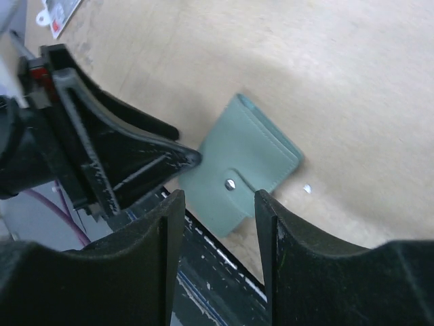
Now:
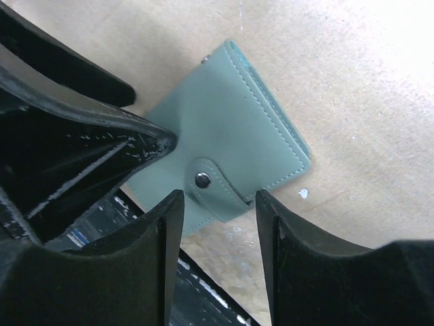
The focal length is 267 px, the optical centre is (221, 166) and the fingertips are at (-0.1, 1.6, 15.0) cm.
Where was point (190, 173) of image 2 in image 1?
[222, 181]
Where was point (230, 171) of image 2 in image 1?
[248, 176]
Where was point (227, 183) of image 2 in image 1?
[246, 185]
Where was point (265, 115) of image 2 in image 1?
[263, 135]
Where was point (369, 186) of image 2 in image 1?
[353, 173]
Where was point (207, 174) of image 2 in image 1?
[232, 180]
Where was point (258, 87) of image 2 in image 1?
[257, 118]
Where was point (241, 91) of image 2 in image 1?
[246, 121]
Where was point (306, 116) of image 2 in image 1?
[295, 130]
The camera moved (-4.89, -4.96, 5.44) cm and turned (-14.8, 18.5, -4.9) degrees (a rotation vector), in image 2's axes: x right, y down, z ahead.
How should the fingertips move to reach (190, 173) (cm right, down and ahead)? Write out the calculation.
In image 1: (222, 181)
Lens distortion: small
Without the rotation = (222, 181) rotated by (14.8, -18.5, 4.9) degrees = (133, 106)
Parallax in y = 106 − 173 = -67 px
Pixels from centre = 106 − 166 = -60 px
Depth = (focal length × move down − pixels from centre × move ahead) / parallax = (267 × (-4.96) − (-60) × 5.44) / (-67) = (-1324.32 − (-326.4)) / (-67) = -997.92 / (-67) = 14.9 cm
Right of the camera = (x − centre x) × depth / focal length = (190 − 221) × 14.9 / 267 = -1.7 cm
Down from the camera = (y − centre y) × depth / focal length = (173 − 166) × 14.9 / 267 = 0.4 cm
From the fingertips = (right, down, depth) − fingertips = (-1.7, 0.4, 14.9) − (-0.1, 1.6, 15.0) = (-1.6, -1.2, -0.1) cm
Would closing now pinch that exact spot? maybe
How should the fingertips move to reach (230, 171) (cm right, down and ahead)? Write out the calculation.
In image 1: (248, 176)
Lens distortion: small
Without the rotation = (248, 176) rotated by (14.8, -18.5, 4.9) degrees = (162, 104)
Parallax in x = 162 − 230 = -68 px
Pixels from centre = 162 − 221 = -59 px
Depth = (focal length × move right − pixels from centre × move ahead) / parallax = (267 × (-4.89) − (-59) × 5.44) / (-68) = (-1305.63 − (-320.96)) / (-68) = -984.67 / (-68) = 14.5 cm
Right of the camera = (x − centre x) × depth / focal length = (230 − 221) × 14.5 / 267 = 0.5 cm
Down from the camera = (y − centre y) × depth / focal length = (171 − 166) × 14.5 / 267 = 0.3 cm
From the fingertips = (right, down, depth) − fingertips = (0.5, 0.3, 14.5) − (-0.1, 1.6, 15.0) = (0.6, -1.3, -0.5) cm
Would closing now pinch that exact spot? maybe
